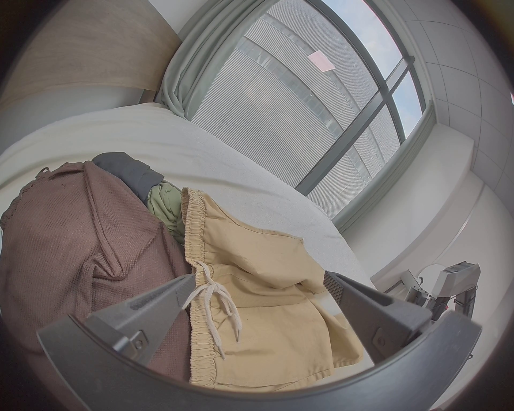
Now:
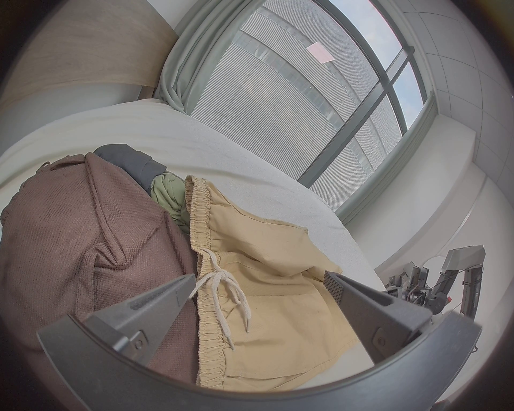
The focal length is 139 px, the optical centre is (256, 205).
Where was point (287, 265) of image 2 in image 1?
[279, 278]
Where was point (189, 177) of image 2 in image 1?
[186, 189]
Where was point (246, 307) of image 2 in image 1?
[238, 318]
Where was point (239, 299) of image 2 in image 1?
[231, 311]
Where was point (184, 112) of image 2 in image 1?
[184, 117]
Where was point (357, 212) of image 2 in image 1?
[354, 220]
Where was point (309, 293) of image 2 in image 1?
[302, 302]
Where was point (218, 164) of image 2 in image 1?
[215, 173]
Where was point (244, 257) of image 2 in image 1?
[237, 269]
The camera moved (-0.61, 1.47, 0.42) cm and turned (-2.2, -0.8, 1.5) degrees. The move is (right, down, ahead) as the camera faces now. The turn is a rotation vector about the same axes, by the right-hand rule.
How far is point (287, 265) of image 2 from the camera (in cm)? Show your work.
Same point in image 1: (279, 278)
Lens distortion: too large to triangulate
Depth ≈ 21.8 cm
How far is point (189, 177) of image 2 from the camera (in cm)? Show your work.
Same point in image 1: (186, 189)
Lens distortion: too large to triangulate
Depth ≈ 22.2 cm
